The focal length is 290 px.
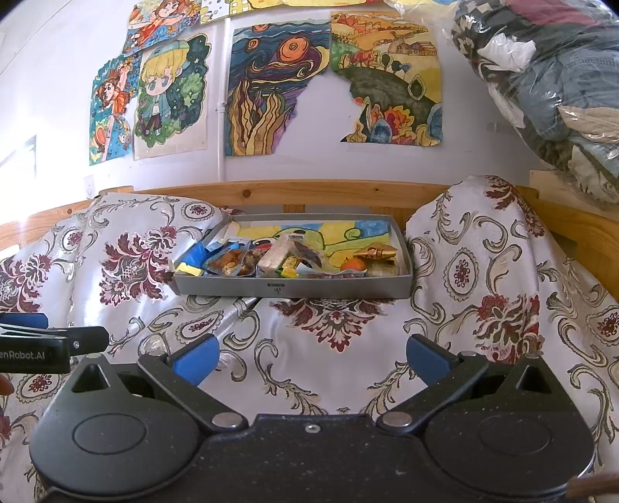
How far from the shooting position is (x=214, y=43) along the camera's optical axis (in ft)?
1.876

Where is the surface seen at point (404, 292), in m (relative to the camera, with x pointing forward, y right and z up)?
(0.372, 0.122, -0.035)

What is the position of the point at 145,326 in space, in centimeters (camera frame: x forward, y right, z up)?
(36.5, -24.5, -8.7)

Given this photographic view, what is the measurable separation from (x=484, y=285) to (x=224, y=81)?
0.725 m

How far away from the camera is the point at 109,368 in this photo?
66mm

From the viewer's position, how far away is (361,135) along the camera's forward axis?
61.4 centimetres

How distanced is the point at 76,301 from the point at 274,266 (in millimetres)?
319

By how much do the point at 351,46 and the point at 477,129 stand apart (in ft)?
1.187

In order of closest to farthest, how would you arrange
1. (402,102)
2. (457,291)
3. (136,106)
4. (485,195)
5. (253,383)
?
(253,383)
(457,291)
(485,195)
(402,102)
(136,106)

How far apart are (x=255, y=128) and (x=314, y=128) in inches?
5.73

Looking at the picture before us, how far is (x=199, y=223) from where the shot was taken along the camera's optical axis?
539mm

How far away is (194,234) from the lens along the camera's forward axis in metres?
0.515

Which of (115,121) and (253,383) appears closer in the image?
(253,383)

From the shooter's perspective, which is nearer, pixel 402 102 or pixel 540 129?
pixel 540 129

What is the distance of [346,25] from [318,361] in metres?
0.732

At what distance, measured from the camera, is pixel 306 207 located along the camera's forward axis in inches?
24.37

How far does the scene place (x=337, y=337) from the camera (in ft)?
1.088

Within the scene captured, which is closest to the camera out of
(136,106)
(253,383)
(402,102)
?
(253,383)

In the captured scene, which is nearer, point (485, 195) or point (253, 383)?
point (253, 383)

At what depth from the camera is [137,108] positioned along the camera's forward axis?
0.654 meters

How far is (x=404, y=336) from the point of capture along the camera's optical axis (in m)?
0.313

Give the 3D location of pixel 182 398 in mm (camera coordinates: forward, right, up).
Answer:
(61, -32, -33)

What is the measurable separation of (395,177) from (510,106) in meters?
0.319
